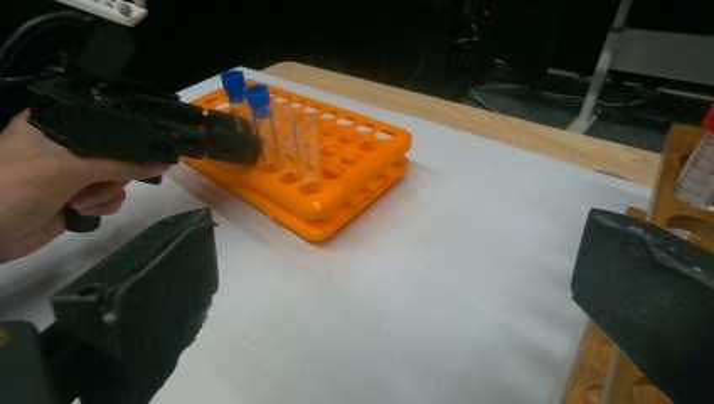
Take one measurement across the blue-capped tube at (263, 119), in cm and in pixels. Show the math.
Real span ≈ 6.7 cm
Endpoints: (255, 84), (276, 171)
Span in pixels = sqrt((276 - 255)^2 + (171 - 84)^2) = 89 px
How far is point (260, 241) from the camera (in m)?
0.296
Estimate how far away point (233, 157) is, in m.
0.273
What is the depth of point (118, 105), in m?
0.228
